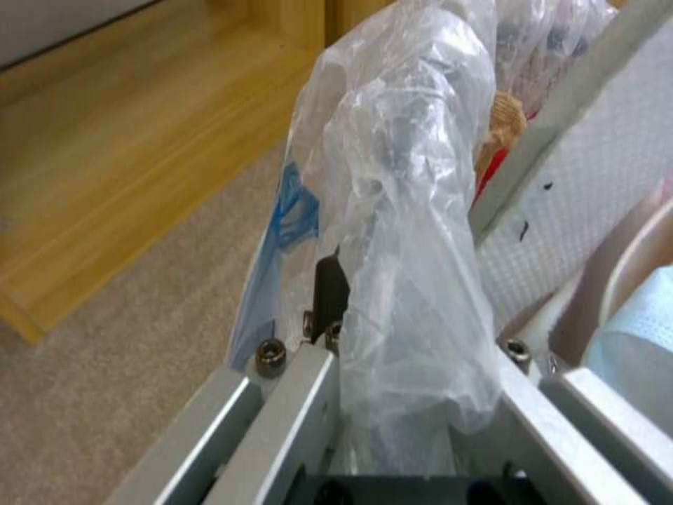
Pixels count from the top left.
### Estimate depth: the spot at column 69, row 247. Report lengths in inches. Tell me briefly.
17.3 in from the camera.

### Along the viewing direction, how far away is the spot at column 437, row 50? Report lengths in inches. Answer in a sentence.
I'd say 4.1 in.

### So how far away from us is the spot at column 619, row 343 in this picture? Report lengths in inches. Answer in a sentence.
The depth is 4.4 in.

